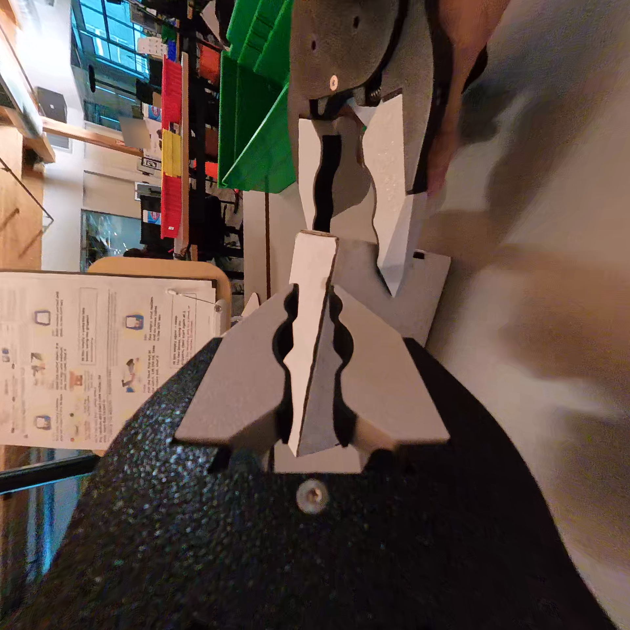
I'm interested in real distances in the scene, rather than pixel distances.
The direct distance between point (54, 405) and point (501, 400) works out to 62.8 centimetres.
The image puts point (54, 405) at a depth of 44.3 centimetres.
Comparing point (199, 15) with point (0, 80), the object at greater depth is point (0, 80).
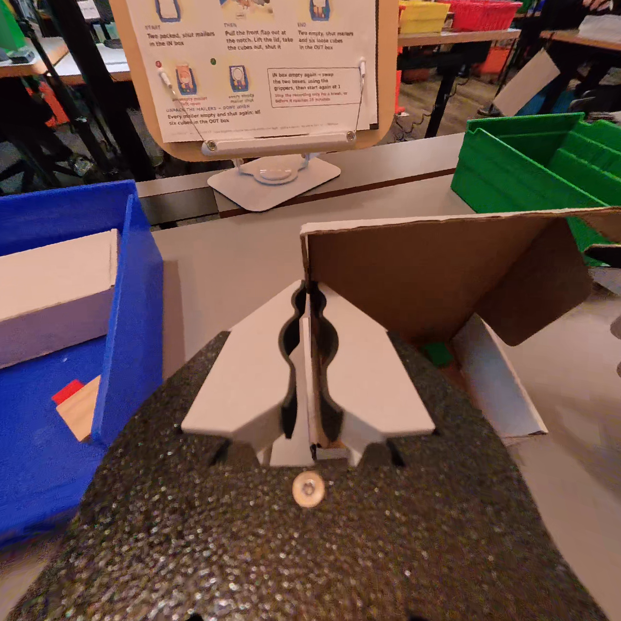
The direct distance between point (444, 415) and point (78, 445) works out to 28.1 centimetres.
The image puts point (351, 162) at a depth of 55.4 centimetres.
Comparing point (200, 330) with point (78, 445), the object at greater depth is point (200, 330).
